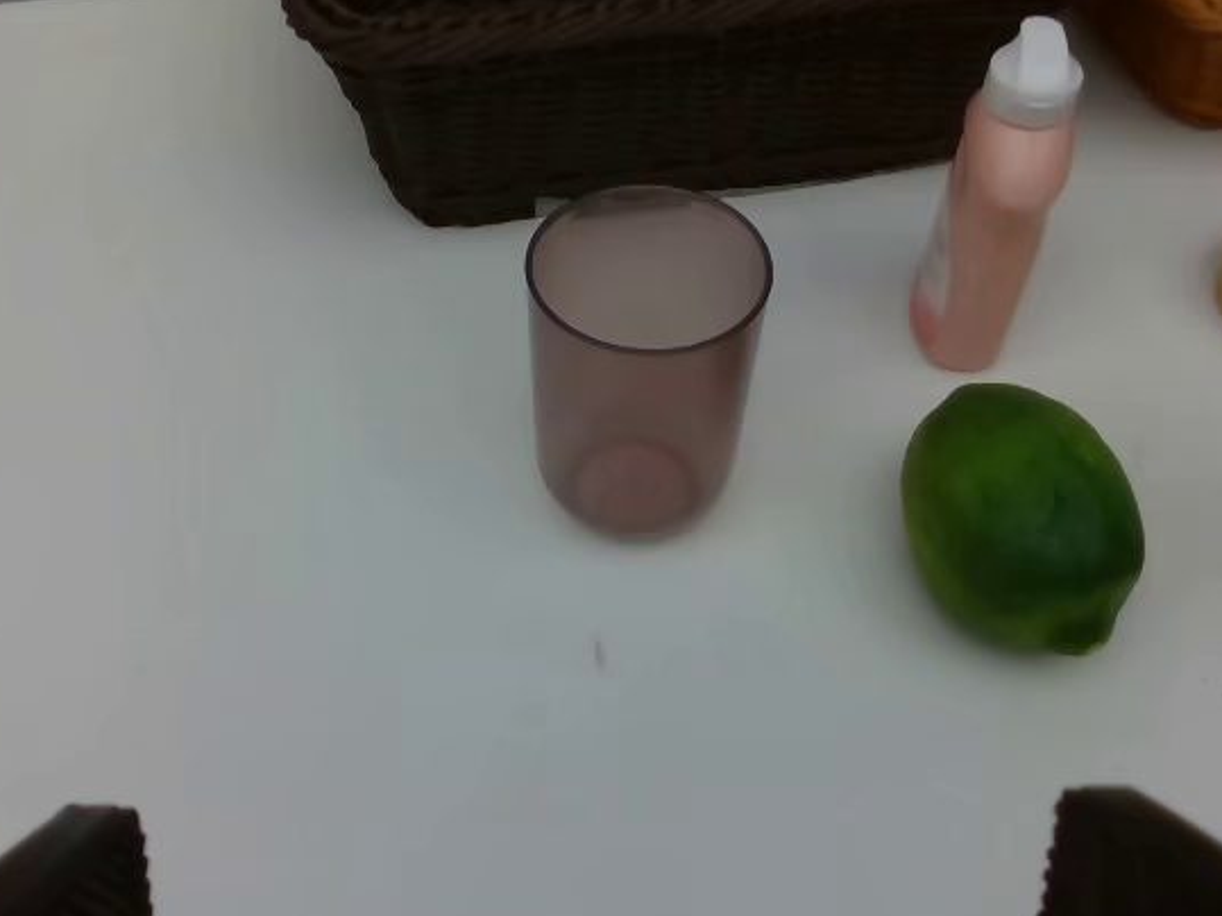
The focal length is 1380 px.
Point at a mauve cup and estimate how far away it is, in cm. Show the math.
Pixel: (649, 280)
Opposite edges: (649, 187), (649, 536)
Apparent span = 536 - 187 = 349 px
Physical span ~ 11.4 cm
Distance = focal length * physical span / apparent span = 1380 * 11.4 / 349 = 45.1 cm
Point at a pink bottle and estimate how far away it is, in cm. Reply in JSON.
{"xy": [1012, 162], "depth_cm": 43.9}
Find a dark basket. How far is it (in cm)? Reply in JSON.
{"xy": [513, 78], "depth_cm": 49.7}
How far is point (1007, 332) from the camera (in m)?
0.528
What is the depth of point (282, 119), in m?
0.618
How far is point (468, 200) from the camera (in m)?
0.555
